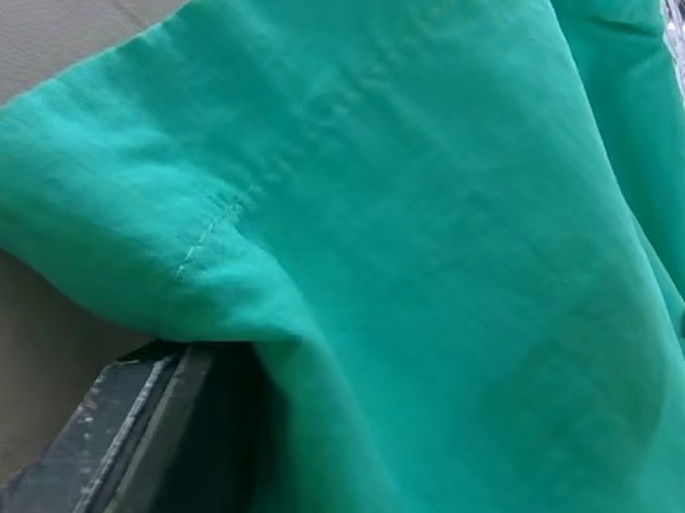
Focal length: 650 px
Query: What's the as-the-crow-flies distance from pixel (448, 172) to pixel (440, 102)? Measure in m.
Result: 0.012 m
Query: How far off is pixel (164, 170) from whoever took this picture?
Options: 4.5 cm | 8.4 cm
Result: 8.4 cm
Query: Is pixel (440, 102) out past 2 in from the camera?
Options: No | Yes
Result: Yes
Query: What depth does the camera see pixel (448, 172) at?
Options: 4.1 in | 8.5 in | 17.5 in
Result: 4.1 in
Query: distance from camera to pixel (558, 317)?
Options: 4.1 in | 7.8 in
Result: 4.1 in
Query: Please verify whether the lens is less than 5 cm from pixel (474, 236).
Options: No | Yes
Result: No
